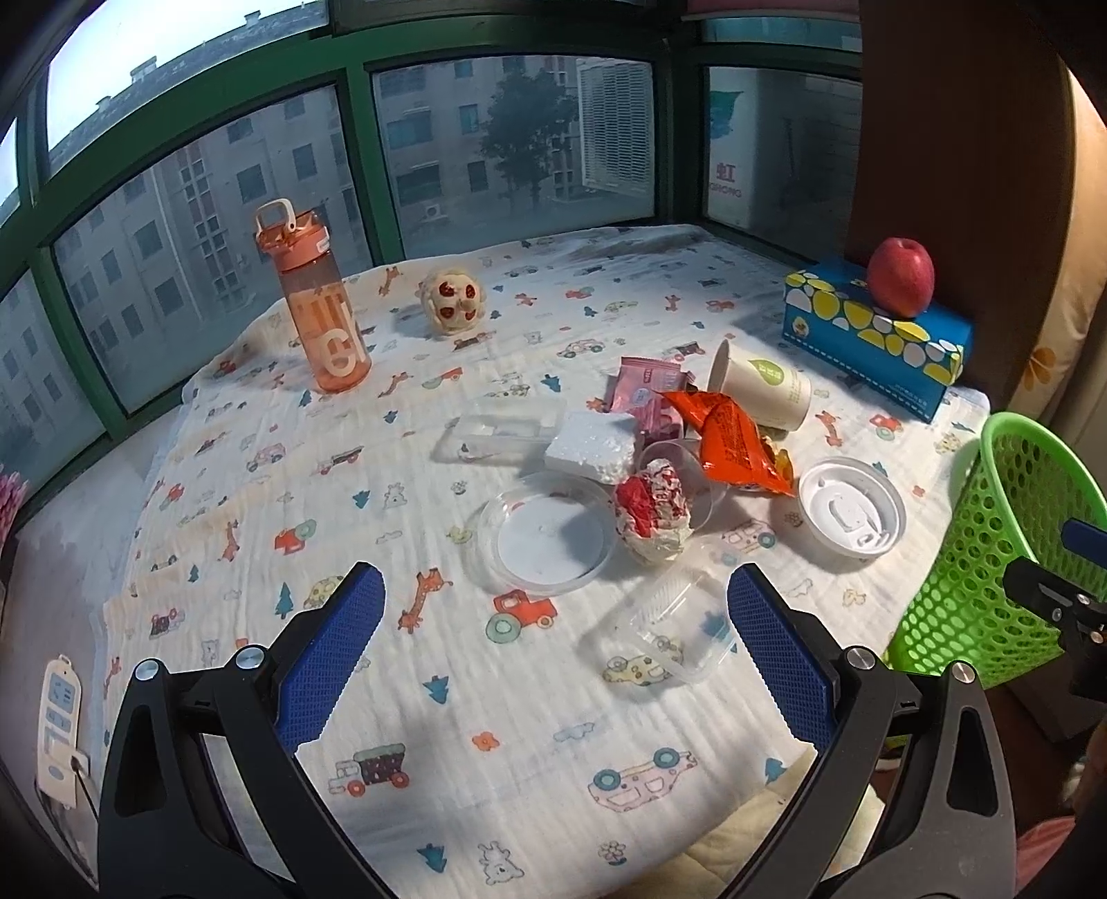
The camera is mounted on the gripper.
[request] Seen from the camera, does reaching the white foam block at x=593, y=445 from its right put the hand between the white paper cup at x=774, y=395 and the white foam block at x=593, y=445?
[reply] yes
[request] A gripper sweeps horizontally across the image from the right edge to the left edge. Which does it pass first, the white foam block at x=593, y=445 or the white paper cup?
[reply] the white paper cup
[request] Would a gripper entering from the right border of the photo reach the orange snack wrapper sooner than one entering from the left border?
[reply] yes
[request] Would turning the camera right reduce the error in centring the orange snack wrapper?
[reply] yes
